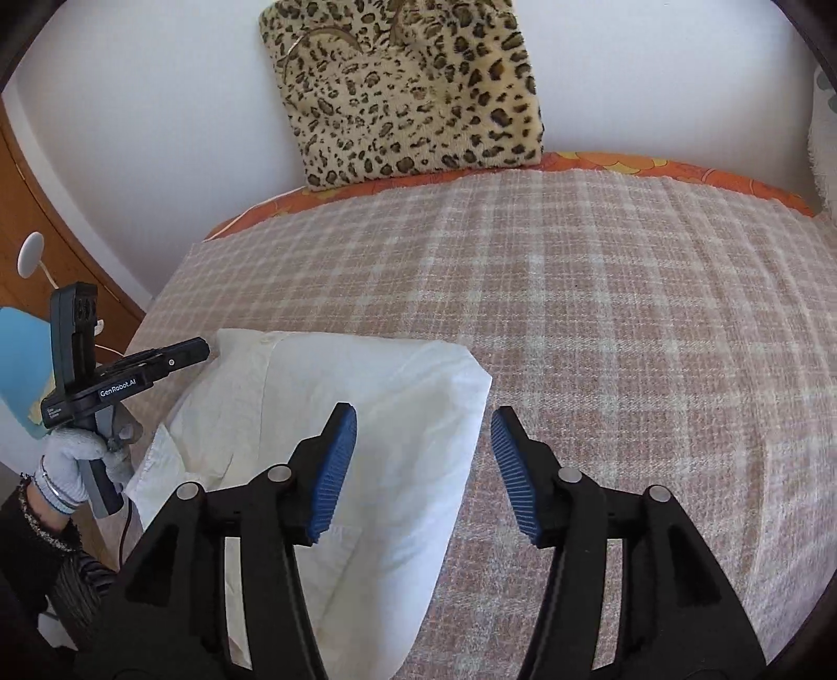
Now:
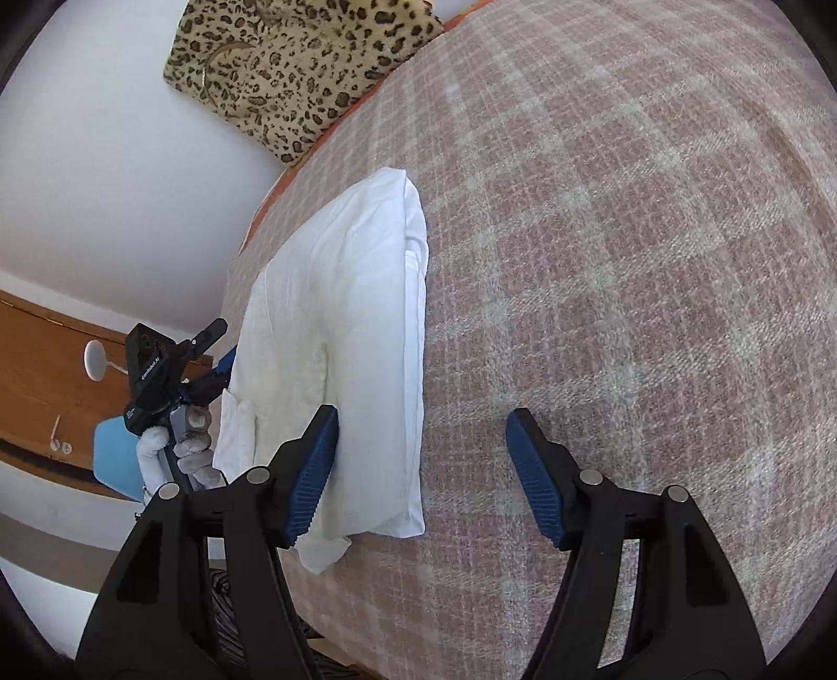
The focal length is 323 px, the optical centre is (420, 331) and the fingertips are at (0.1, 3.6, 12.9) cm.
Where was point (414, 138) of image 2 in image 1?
[479, 292]
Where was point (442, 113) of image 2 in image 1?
[519, 285]
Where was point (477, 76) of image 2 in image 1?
[567, 266]
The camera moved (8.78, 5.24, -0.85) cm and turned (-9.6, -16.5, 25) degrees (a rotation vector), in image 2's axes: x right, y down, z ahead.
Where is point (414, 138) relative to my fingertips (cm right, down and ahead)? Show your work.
Match in image 1: (479, 292)
Lens distortion: large, but it mostly cancels out here
With the camera's turn undone = (479, 292) rotated by (9.6, 16.5, -25) degrees = (546, 184)
Disparity in x = 546 − 414 = 132 px
Pixels from centre = 546 − 420 = 126 px
Depth = (focal length × move right − pixels from centre × move ahead) / disparity = (323 × 8.78 − 126 × (-0.85)) / 132 = (2835.94 − (-107.1)) / 132 = 2943.04 / 132 = 22.3 cm
Right of the camera ≈ -0.5 cm
Down from the camera ≈ -15.3 cm
From the fingertips = (right, down, depth) − fingertips = (-0.5, -15.3, 22.3) − (0.1, 3.6, 12.9) = (-0.6, -18.9, 9.4) cm
Would closing now pinch that exact spot? no
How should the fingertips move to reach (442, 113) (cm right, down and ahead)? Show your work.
Match in image 1: (519, 285)
Lens distortion: large, but it mostly cancels out here
With the camera's turn undone = (519, 285) rotated by (9.6, 16.5, -25) degrees = (590, 151)
Disparity in x = 590 − 442 = 148 px
Pixels from centre = 590 − 420 = 170 px
Depth = (focal length × move right − pixels from centre × move ahead) / disparity = (323 × 8.78 − 170 × (-0.85)) / 148 = (2835.94 − (-144.5)) / 148 = 2980.44 / 148 = 20.1 cm
Right of the camera ≈ 1.6 cm
Down from the camera ≈ -16.4 cm
From the fingertips = (right, down, depth) − fingertips = (1.6, -16.4, 20.1) − (0.1, 3.6, 12.9) = (1.5, -20.0, 7.2) cm
Would closing now pinch that exact spot? no
